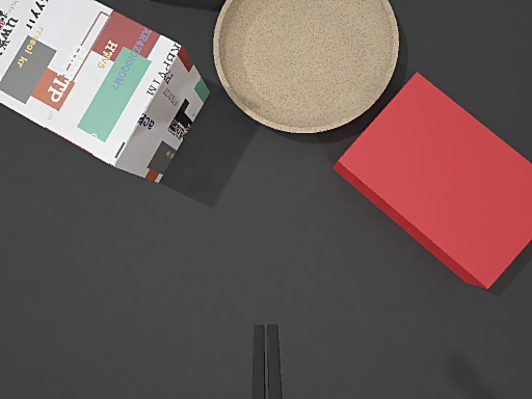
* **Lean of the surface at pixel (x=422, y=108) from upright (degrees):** 90
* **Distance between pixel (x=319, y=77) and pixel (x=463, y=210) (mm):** 166
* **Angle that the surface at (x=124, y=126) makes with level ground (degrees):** 0
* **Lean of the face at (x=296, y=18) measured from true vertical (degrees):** 90
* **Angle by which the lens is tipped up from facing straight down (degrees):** 6
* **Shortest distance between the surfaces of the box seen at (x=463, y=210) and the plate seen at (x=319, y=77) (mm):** 10
